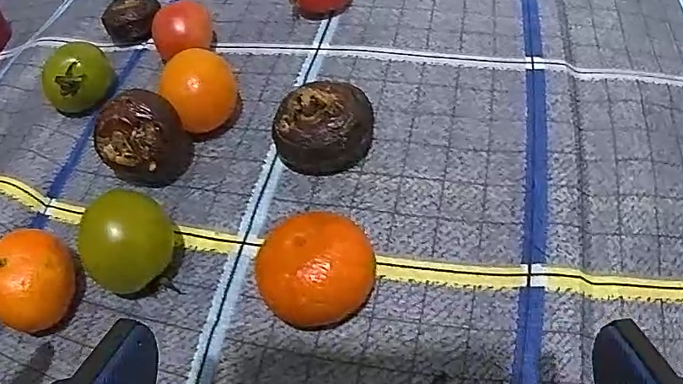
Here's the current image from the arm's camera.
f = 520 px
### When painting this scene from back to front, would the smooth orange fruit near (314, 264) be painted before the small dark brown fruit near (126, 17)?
no

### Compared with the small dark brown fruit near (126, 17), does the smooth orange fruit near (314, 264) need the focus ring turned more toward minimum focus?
yes

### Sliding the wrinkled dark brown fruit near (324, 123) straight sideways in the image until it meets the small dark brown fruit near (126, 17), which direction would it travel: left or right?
left

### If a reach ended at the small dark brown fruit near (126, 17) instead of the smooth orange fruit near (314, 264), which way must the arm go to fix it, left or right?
right

